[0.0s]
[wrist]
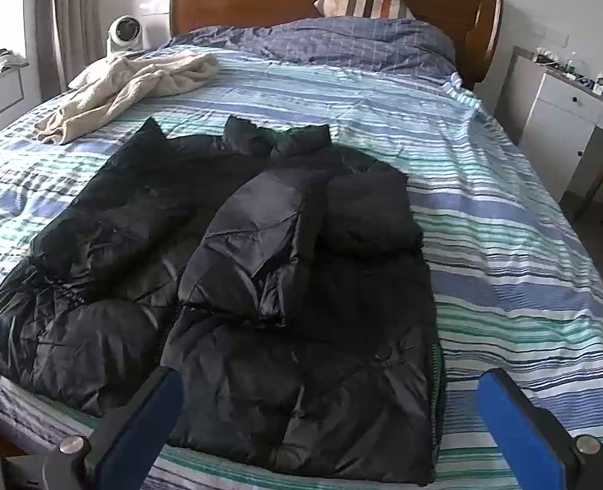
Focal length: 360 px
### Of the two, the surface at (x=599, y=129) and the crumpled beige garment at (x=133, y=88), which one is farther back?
the surface at (x=599, y=129)

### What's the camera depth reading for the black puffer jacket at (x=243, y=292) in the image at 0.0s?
about 302 millimetres

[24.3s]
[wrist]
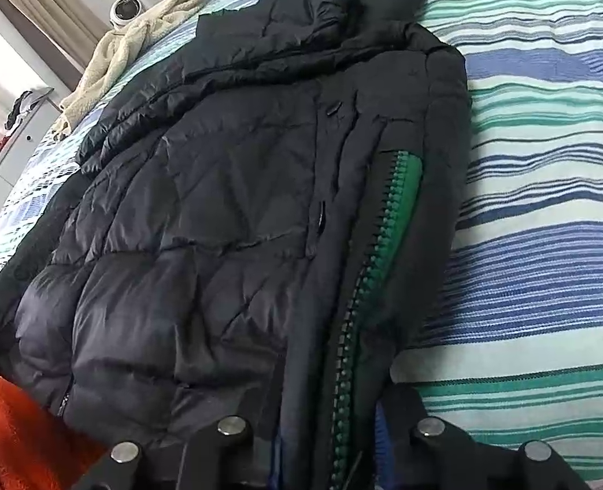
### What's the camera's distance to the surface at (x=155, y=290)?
about 183 millimetres

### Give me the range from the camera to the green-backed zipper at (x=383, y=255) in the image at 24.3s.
about 119 millimetres

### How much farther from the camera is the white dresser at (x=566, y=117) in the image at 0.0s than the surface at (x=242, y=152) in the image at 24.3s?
1090 millimetres

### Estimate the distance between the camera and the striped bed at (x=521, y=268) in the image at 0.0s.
about 460 millimetres

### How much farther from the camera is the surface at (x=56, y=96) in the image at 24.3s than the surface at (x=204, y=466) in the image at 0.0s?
1511 millimetres

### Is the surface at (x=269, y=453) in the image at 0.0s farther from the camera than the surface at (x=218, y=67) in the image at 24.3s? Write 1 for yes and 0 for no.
0

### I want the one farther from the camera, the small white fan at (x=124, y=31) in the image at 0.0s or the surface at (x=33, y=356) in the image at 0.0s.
the small white fan at (x=124, y=31) in the image at 0.0s

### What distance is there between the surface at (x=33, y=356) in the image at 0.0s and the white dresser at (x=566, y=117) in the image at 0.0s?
about 2037 millimetres

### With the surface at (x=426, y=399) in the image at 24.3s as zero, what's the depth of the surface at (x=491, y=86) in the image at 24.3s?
about 79 millimetres

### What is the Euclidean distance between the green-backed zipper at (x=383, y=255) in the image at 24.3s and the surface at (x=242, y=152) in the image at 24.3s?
about 147 millimetres

